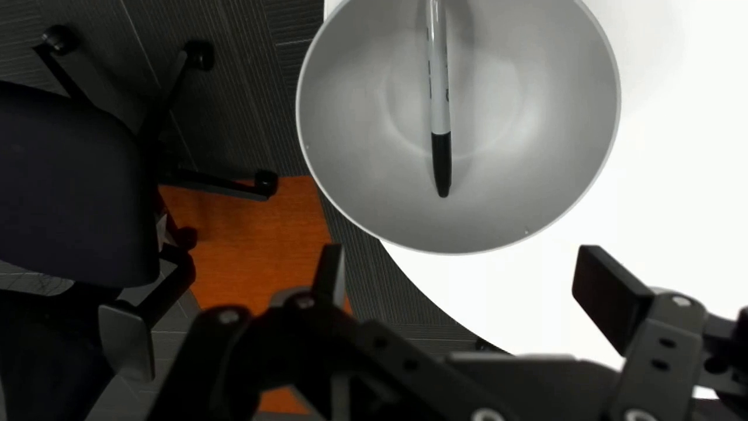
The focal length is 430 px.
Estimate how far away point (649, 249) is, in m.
0.351
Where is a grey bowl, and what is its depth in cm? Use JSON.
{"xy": [525, 193], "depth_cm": 28.6}
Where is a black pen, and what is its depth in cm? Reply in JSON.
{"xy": [439, 99], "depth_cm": 28.2}
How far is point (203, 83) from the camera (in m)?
1.077
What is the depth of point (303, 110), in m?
0.253
